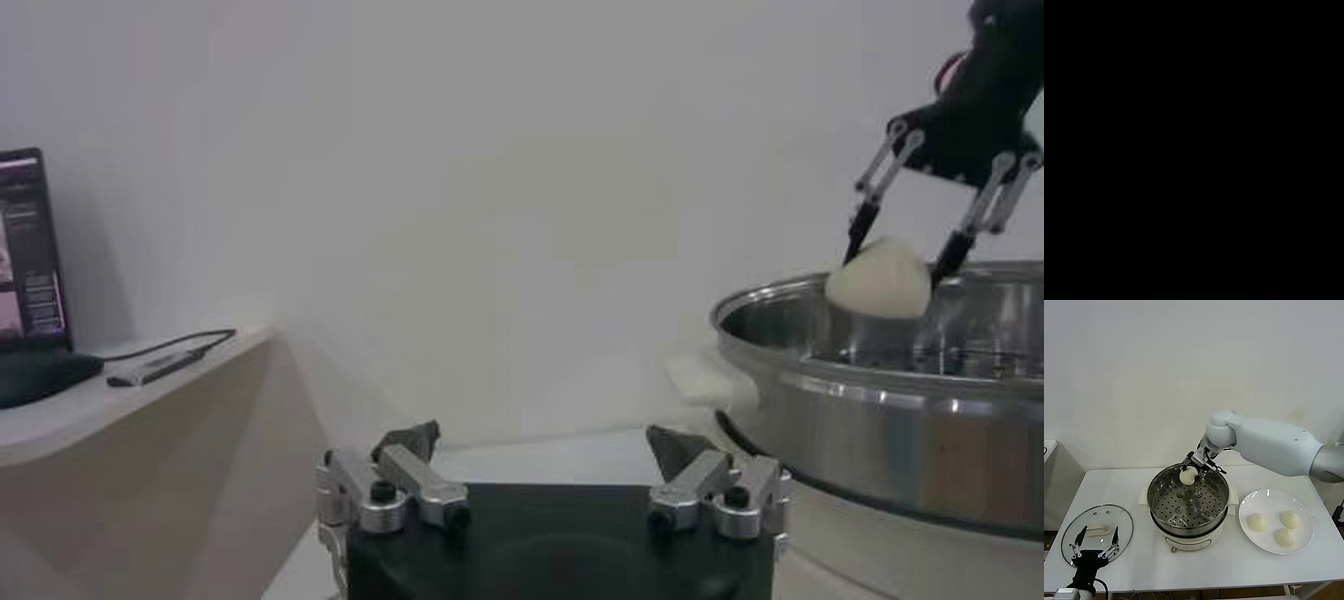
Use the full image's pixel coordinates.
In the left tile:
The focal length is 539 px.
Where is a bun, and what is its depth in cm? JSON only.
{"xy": [880, 278], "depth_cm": 37.9}
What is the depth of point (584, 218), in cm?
66.4
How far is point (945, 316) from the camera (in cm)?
44.0
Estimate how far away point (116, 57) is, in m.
0.640
